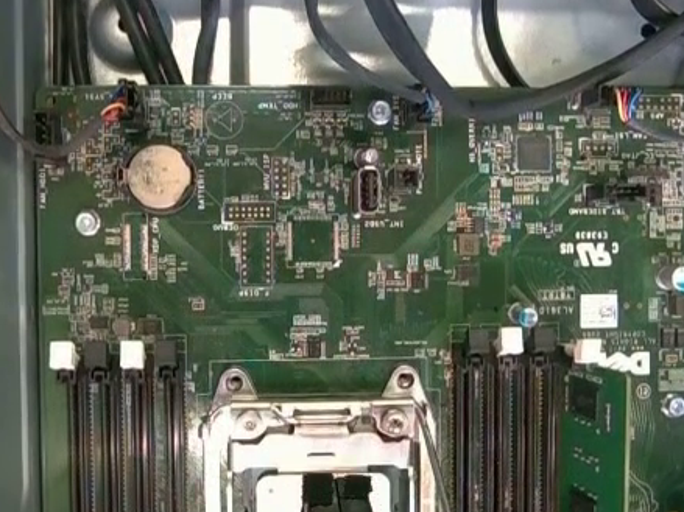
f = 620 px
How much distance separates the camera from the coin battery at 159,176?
19.0 cm

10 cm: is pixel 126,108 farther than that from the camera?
yes

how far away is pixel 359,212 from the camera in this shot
20.2 cm

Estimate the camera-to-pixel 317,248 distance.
20.2 cm

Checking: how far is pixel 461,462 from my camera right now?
20.5 cm

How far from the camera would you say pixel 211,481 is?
19.6 cm

